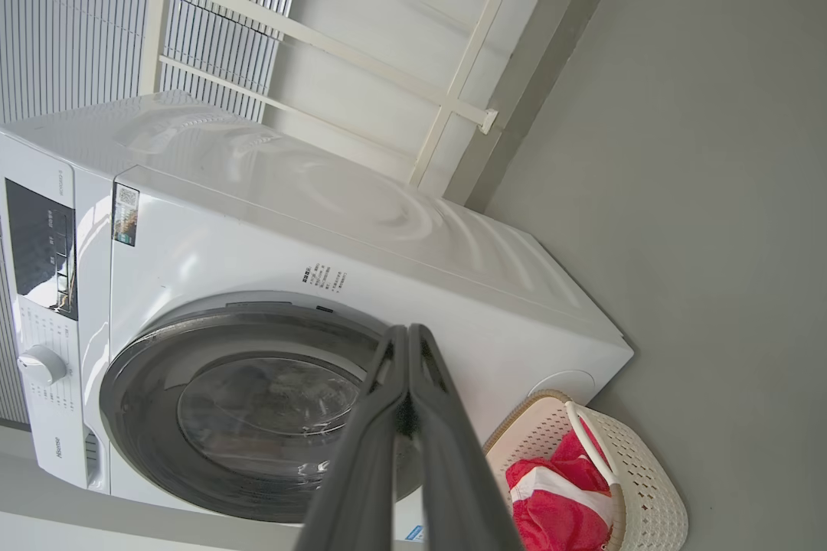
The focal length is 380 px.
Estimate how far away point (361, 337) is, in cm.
47.1
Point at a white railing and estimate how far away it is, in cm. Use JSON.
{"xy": [448, 100], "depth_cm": 123.2}
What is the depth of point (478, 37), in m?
1.120
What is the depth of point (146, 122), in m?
0.553
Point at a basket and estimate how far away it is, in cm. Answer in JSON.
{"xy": [649, 510], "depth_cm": 41.9}
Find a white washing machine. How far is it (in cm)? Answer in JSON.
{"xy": [220, 255], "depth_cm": 43.0}
